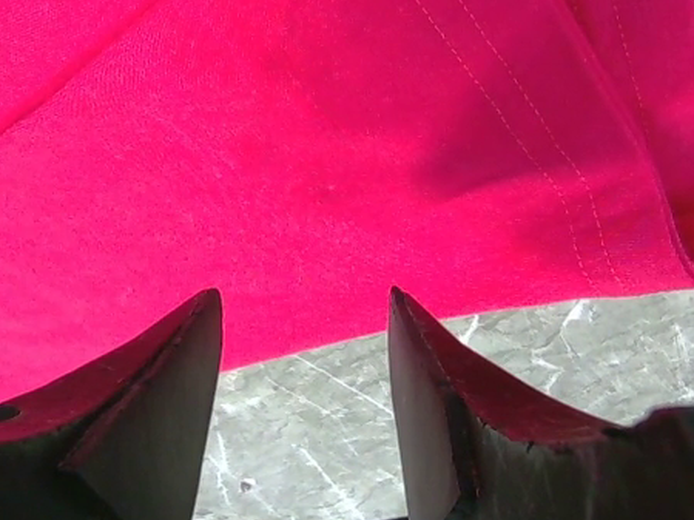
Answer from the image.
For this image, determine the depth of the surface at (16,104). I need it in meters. 0.151 m.
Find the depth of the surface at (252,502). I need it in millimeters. 349 mm.
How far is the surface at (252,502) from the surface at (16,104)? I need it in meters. 0.267 m.
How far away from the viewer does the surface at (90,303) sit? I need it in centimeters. 21.4 cm.
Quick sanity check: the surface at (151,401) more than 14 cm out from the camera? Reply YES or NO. NO.
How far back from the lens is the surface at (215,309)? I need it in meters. 0.140 m.
